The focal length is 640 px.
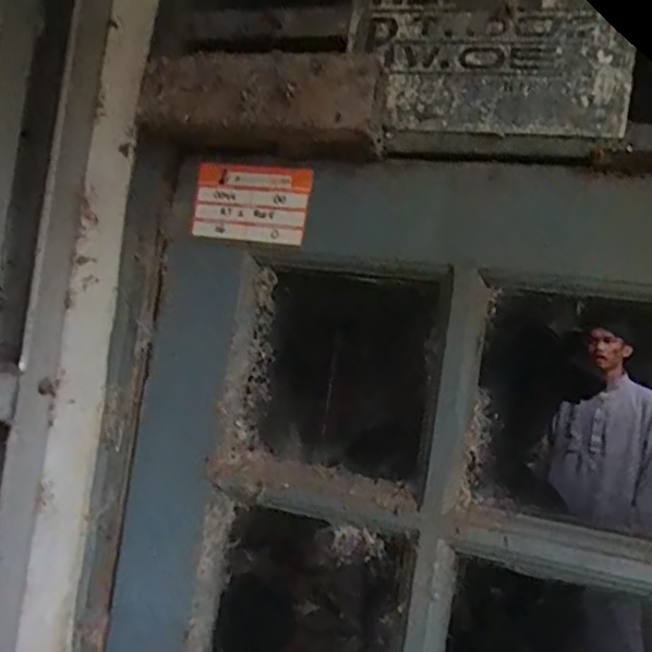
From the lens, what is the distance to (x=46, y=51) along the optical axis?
0.46 meters

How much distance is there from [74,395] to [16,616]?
18.8cm

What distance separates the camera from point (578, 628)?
1.428 feet

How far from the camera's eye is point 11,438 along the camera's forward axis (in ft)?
1.62

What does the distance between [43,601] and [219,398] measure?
22.7 cm

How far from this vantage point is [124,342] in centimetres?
52.9

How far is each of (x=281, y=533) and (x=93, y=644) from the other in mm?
332

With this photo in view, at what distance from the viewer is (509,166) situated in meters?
0.44

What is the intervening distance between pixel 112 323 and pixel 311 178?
0.20 metres

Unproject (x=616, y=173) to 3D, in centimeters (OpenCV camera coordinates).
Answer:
(18.9, -9.9, 41.9)

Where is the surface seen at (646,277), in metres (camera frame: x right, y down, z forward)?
(0.207, -0.031, 0.417)

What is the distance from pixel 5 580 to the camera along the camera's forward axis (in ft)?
1.72

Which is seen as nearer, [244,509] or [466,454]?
[466,454]

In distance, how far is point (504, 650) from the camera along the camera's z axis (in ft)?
1.47

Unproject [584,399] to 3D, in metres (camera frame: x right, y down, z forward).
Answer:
(0.177, 0.050, 0.441)

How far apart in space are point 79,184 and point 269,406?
238 millimetres

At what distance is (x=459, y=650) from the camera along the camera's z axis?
1.482 feet

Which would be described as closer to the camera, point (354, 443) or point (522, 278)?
point (522, 278)

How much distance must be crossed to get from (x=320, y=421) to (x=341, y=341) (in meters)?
0.07

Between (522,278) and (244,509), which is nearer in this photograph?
(522,278)

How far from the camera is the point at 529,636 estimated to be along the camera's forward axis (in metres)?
0.44
